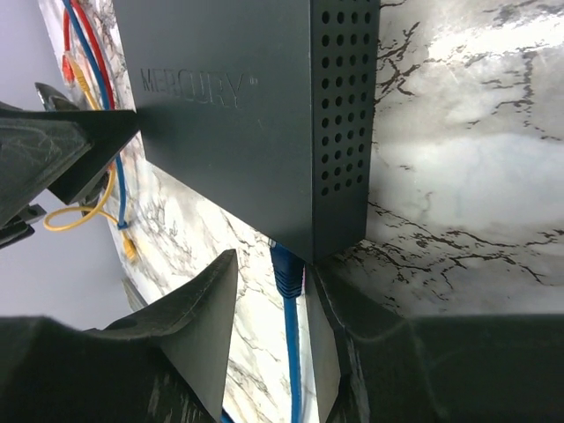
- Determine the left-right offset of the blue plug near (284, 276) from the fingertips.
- 6 mm right
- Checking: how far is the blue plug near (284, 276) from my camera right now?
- around 147 mm
